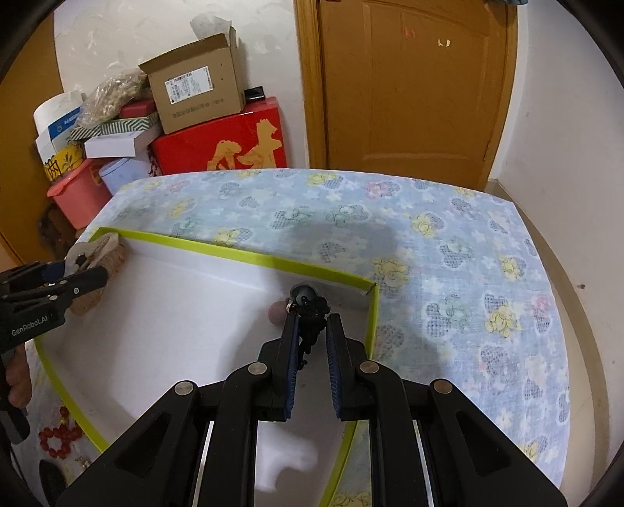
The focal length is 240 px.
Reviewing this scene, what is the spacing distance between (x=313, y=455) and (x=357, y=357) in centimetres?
6.7

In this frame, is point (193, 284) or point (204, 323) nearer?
point (204, 323)

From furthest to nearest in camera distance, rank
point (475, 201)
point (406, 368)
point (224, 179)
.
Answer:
point (224, 179)
point (475, 201)
point (406, 368)

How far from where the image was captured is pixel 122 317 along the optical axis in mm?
150

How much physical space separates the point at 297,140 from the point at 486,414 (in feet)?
2.93

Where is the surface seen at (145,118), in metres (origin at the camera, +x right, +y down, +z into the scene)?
(-0.442, -0.382, 0.441)

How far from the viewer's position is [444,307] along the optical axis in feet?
0.47

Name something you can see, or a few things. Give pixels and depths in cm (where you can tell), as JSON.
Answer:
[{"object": "pink bead", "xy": [276, 311], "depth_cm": 14.0}, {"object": "red bead bracelet", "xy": [58, 436]}]

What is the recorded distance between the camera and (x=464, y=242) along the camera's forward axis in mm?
176

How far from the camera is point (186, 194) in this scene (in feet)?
0.83

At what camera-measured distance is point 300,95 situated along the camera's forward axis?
663mm

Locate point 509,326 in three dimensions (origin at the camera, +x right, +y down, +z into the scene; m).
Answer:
(0.143, 0.047, 0.124)

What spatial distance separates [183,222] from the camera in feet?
0.72

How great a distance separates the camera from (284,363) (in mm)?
78

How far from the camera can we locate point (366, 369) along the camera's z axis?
0.07 meters

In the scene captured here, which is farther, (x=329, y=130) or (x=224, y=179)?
(x=329, y=130)

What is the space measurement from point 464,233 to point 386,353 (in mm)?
133

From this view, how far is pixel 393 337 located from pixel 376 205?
0.12 meters
